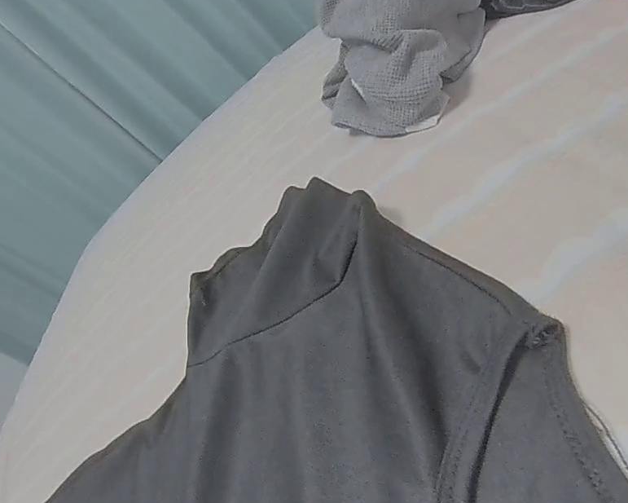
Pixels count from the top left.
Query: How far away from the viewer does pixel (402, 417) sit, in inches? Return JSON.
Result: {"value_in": 6.0}
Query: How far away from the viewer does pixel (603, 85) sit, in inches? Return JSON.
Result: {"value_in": 8.7}
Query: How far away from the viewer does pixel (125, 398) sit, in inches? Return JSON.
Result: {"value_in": 15.3}
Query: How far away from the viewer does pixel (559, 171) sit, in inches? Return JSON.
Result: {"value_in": 7.8}
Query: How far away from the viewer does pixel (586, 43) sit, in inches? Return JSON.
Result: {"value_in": 10.4}
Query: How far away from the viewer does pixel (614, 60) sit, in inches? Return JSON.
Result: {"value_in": 9.1}
